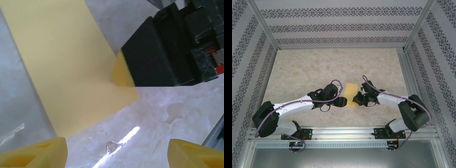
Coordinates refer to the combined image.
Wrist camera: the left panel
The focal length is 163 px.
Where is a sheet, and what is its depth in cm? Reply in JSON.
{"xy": [62, 61], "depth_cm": 18.6}
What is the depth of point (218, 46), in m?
0.105
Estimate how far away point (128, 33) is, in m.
0.233
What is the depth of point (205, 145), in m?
0.265
